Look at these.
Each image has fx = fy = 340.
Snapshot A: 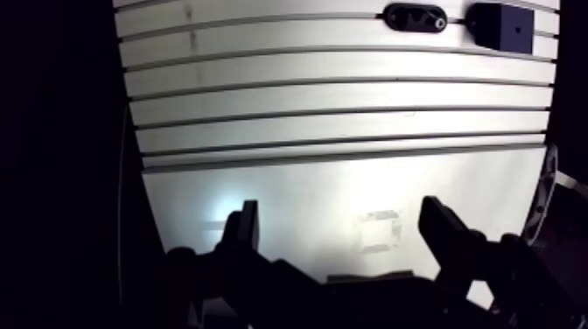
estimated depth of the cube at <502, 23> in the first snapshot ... 386 millimeters
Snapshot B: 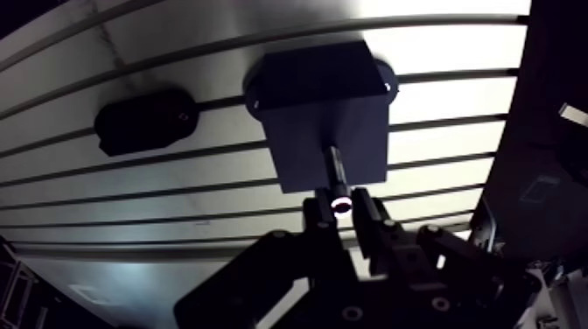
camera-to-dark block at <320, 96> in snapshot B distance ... 186 millimeters
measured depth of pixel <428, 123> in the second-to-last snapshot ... 530 millimeters
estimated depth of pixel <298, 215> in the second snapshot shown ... 377 millimeters
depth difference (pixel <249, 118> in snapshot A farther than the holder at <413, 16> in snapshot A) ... 86 millimeters
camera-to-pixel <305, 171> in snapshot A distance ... 551 millimeters
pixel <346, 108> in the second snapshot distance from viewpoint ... 184 millimeters
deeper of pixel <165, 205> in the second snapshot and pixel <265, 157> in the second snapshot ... pixel <165, 205> in the second snapshot
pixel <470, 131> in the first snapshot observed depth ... 538 millimeters
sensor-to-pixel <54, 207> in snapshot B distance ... 388 millimeters
